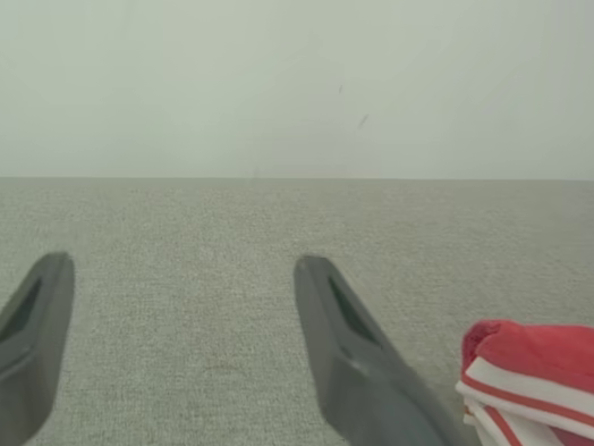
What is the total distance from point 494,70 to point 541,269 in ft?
1.262

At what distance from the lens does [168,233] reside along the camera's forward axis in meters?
0.364

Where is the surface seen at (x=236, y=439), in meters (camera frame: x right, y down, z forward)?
(-0.025, 0.091, 0.227)

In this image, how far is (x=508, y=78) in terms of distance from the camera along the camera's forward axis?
0.710 meters

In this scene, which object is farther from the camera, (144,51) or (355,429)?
(144,51)

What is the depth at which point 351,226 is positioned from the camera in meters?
0.405

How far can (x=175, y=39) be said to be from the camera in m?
0.591

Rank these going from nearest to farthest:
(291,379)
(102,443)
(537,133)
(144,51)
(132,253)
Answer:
(102,443)
(291,379)
(132,253)
(144,51)
(537,133)

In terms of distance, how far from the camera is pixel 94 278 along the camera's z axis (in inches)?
12.06

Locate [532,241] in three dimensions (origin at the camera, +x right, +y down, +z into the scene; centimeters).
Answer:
(15.7, 1.3, 42.1)

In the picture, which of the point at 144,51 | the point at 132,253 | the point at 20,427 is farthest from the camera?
the point at 144,51

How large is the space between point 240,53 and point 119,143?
0.169 metres

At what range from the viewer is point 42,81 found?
1.868 ft

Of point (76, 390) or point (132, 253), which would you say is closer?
point (76, 390)

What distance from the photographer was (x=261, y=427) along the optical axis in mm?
234

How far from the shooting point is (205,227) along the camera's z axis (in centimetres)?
37.9

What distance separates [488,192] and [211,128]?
0.300 metres

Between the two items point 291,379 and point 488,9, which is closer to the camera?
point 291,379

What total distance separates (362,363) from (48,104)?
59.3cm

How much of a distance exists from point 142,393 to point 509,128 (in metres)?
0.622

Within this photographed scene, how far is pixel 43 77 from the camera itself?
1.863 ft

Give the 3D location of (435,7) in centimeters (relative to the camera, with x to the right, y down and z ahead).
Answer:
(14.4, -23.1, 65.1)

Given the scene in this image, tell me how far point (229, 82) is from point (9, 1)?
0.817 ft
